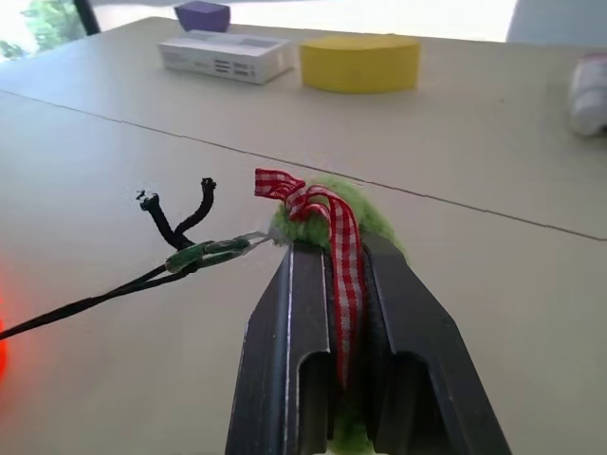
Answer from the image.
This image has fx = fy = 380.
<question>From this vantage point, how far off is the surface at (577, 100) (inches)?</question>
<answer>13.2 inches</answer>
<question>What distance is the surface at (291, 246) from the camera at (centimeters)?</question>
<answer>8.1 centimeters</answer>
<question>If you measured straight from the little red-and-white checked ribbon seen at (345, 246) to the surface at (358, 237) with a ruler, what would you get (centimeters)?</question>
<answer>0.4 centimeters</answer>
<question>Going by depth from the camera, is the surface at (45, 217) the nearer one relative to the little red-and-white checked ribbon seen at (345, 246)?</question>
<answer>nope</answer>
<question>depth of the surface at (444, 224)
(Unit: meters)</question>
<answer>0.253 meters</answer>
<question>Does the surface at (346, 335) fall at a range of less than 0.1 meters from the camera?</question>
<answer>yep</answer>
